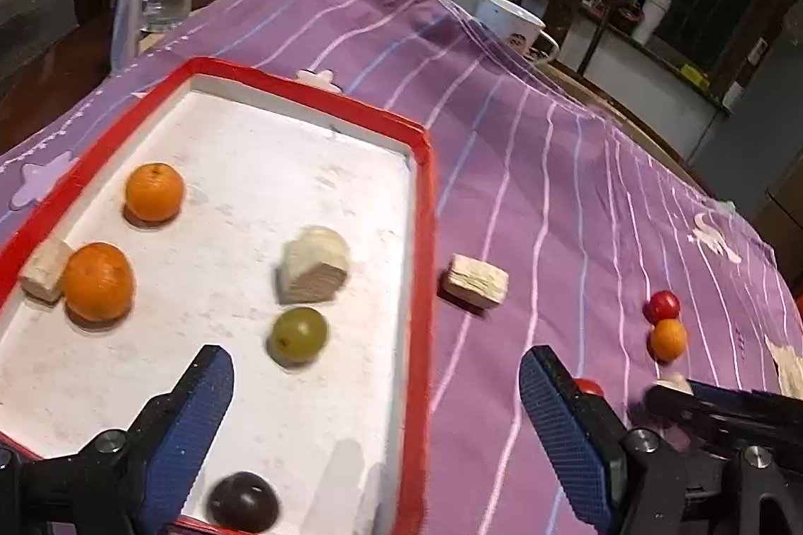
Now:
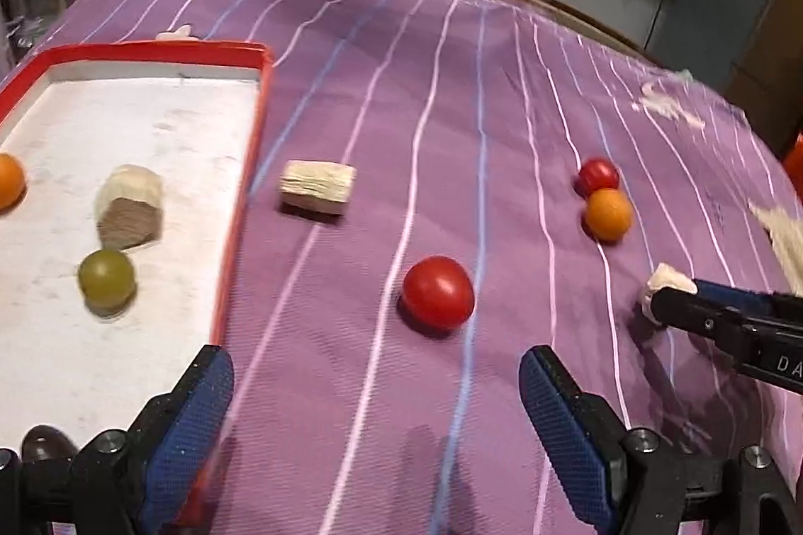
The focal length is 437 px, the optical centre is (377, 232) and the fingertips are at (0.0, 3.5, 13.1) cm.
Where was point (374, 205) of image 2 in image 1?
[508, 305]
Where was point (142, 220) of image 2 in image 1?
[331, 283]
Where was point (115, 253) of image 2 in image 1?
[312, 312]
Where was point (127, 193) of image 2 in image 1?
[327, 258]
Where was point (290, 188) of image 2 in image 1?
[458, 281]
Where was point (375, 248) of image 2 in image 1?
[509, 343]
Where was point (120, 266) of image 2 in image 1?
[317, 326]
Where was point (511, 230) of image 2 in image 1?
[600, 342]
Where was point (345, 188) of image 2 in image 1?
[502, 291]
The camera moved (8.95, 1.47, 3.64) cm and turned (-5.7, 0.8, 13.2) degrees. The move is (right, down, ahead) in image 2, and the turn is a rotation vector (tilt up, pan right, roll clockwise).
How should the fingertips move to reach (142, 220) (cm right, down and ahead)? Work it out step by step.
In image 1: (331, 283)
Lens distortion: too large to triangulate
Estimated depth ≈ 18.3 cm
Right of the camera ≈ -11.0 cm
Down from the camera ≈ -0.6 cm
From the fingertips = (right, down, depth) − fingertips = (-11.0, -0.6, 18.3) − (0.0, 3.5, 13.1) = (-11.0, -4.1, 5.2) cm
Between the fingers? no
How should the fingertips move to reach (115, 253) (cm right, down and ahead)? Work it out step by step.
In image 1: (312, 312)
Lens distortion: too large to triangulate
Estimated depth ≈ 16.7 cm
Right of the camera ≈ -11.5 cm
Down from the camera ≈ 0.9 cm
From the fingertips = (right, down, depth) − fingertips = (-11.5, 0.9, 16.7) − (0.0, 3.5, 13.1) = (-11.5, -2.6, 3.6) cm
Between the fingers? no
